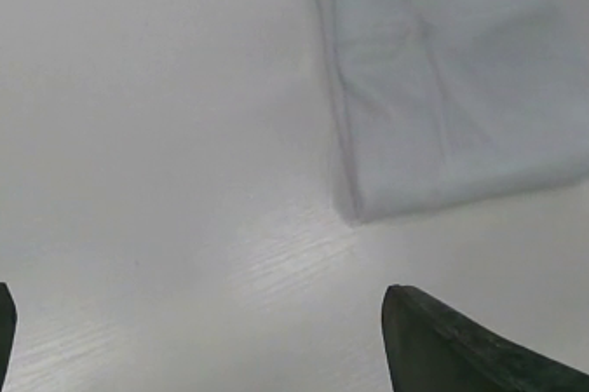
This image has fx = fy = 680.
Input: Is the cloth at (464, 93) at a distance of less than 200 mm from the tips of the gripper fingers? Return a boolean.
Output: false
